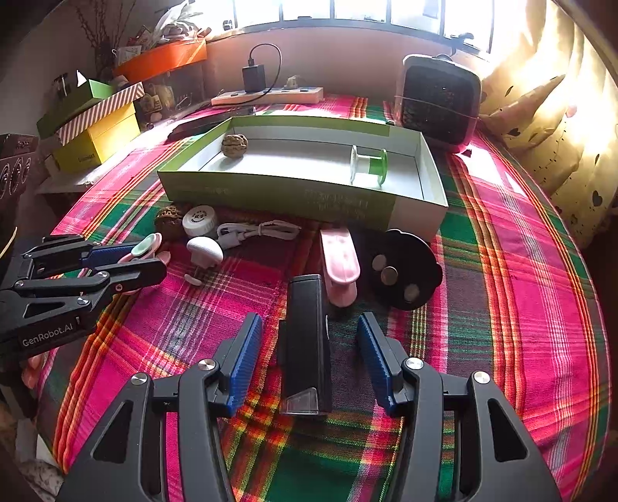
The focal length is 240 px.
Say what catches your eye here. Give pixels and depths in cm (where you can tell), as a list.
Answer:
- walnut (235,145): 23.4 cm
- pink clip (340,262): 12.6 cm
- white cable (258,230)
- black paw-shaped disc (403,271): 12.4 cm
- green spool (368,163): 18.9 cm
- green-and-white box (270,189): 16.5 cm

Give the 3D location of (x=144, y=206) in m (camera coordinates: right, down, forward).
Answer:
(-0.176, -0.056, 0.208)

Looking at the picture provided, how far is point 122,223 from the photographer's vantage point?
0.20m

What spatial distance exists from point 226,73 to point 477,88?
661 millimetres

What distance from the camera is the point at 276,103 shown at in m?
0.42

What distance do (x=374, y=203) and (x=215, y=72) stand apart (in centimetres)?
72.3

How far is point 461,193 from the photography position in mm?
209

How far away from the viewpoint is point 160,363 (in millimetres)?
111

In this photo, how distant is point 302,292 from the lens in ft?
0.37

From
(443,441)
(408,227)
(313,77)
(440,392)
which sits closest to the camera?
(440,392)

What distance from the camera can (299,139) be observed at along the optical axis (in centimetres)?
27.0

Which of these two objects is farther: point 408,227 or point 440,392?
point 408,227

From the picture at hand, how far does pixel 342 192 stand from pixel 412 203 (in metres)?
0.05

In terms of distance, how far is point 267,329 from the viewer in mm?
126

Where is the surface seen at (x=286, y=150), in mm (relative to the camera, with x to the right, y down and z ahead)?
(-24, -126, 255)

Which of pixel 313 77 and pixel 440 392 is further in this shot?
pixel 313 77

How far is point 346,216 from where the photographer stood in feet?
0.55

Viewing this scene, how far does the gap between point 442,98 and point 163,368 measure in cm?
38.4
